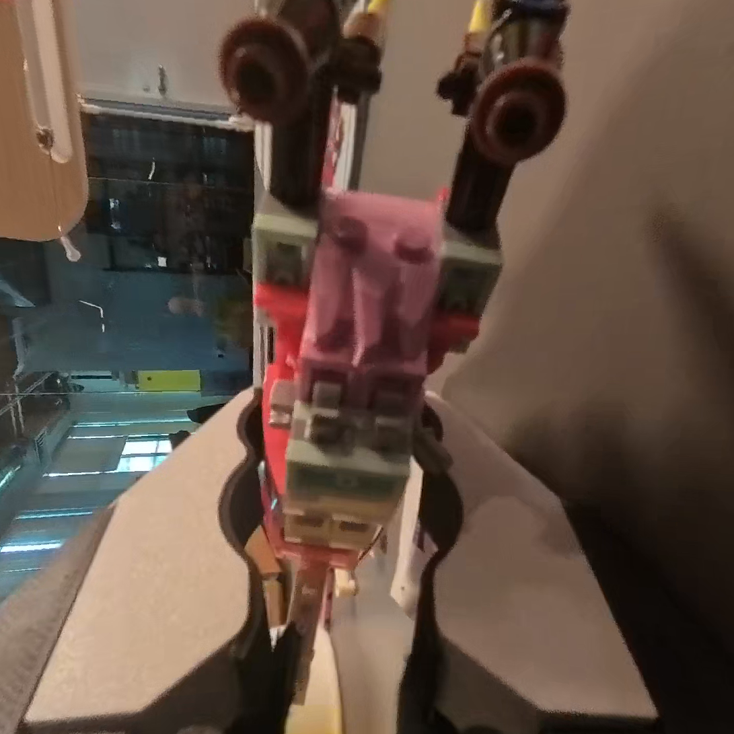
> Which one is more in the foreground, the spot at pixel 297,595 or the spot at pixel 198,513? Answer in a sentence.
Of the spot at pixel 297,595 and the spot at pixel 198,513, the lower depth value goes to the spot at pixel 198,513.
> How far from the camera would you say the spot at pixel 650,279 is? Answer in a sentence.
In camera coordinates, the spot at pixel 650,279 has a depth of 8.6 centimetres.
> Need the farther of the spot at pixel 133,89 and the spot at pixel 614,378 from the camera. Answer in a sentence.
Of the spot at pixel 133,89 and the spot at pixel 614,378, the one farther from the camera is the spot at pixel 133,89.
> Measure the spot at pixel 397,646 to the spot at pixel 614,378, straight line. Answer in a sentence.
As the crow flies, the spot at pixel 397,646 to the spot at pixel 614,378 is 13.4 centimetres.
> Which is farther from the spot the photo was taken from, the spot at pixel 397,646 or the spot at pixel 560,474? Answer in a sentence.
Of the spot at pixel 397,646 and the spot at pixel 560,474, the camera is farther from the spot at pixel 397,646.
